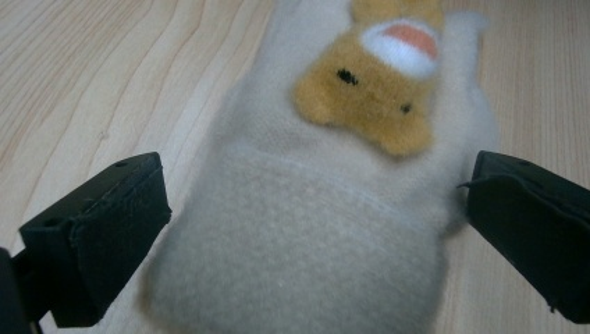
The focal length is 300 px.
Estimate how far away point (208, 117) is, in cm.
13.1
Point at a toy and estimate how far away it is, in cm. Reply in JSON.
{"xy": [363, 91], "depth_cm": 7.9}
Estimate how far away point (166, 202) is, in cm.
8.7
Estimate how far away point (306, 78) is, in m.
0.085
